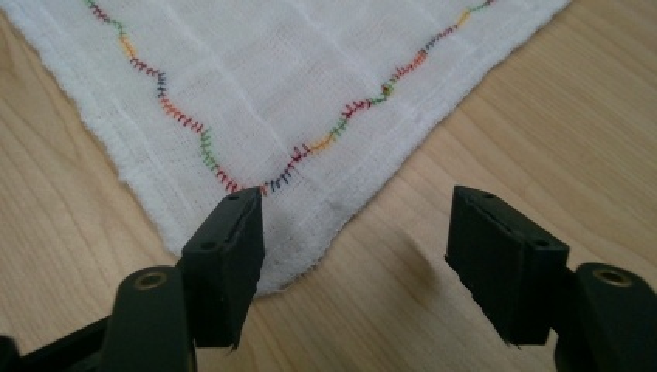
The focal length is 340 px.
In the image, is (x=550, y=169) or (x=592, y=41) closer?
(x=550, y=169)

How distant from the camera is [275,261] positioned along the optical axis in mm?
113

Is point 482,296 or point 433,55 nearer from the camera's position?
point 482,296

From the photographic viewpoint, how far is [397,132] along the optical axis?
0.446 feet

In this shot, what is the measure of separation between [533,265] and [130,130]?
0.134 meters

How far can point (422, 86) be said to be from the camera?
0.480 feet

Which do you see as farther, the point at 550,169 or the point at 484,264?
the point at 550,169

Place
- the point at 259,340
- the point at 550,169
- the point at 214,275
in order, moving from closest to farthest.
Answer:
1. the point at 214,275
2. the point at 259,340
3. the point at 550,169

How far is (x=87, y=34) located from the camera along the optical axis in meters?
0.141

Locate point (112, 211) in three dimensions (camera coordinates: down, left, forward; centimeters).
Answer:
(0.9, 7.2, 11.2)

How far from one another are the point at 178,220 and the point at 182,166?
1.7cm

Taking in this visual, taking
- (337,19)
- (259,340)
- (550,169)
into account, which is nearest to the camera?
(259,340)

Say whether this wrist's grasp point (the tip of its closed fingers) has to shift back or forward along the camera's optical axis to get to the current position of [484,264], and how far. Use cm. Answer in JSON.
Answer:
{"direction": "back", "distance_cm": 3.7}

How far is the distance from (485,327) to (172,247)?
107mm

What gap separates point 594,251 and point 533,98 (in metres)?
0.069

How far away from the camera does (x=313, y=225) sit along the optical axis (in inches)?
4.67

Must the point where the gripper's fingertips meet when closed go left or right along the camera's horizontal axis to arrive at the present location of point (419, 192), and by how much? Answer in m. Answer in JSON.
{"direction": "right", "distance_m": 0.026}

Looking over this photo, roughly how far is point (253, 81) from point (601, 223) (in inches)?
5.91

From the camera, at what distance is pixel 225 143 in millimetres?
115

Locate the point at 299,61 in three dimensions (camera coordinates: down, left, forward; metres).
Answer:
(-0.054, 0.012, 0.146)

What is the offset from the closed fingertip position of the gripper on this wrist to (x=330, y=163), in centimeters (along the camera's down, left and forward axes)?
(-1.5, 0.8, 1.5)

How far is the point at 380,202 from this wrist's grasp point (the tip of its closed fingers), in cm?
1.7

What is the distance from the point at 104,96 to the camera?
13.1cm

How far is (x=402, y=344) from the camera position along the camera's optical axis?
10.8 cm

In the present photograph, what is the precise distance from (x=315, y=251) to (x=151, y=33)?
0.116 metres

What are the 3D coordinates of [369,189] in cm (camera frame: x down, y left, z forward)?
(0.2, -1.6, 12.6)

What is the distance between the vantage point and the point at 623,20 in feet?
0.585
